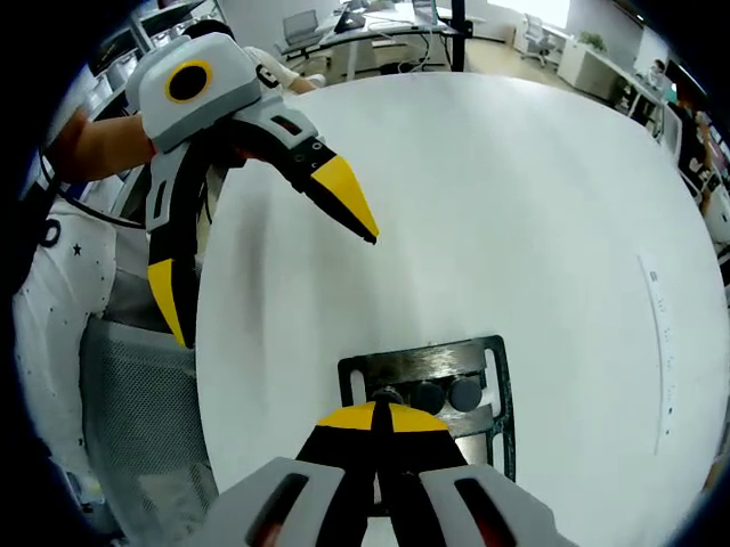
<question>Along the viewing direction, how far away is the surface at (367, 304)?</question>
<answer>About 8.2 inches from the camera.</answer>
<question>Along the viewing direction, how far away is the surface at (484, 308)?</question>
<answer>About 7.5 inches from the camera.</answer>
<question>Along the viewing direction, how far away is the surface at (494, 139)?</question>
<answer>About 10.0 inches from the camera.</answer>
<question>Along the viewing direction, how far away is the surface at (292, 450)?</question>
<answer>About 6.8 inches from the camera.</answer>
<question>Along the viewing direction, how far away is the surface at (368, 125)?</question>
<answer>About 11.4 inches from the camera.</answer>
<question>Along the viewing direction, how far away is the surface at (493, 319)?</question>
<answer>About 7.4 inches from the camera.</answer>
